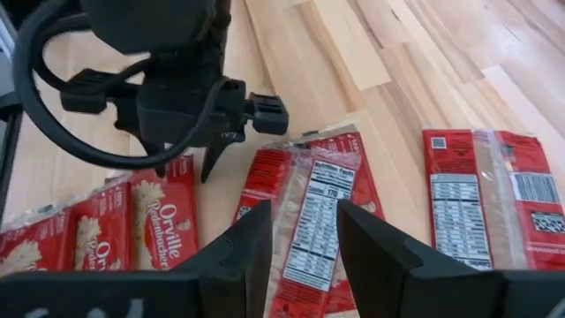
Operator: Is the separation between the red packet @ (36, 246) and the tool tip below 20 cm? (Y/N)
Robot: N
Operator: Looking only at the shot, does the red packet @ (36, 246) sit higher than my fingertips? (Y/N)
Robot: N
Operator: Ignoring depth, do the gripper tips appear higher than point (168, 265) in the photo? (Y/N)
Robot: Y
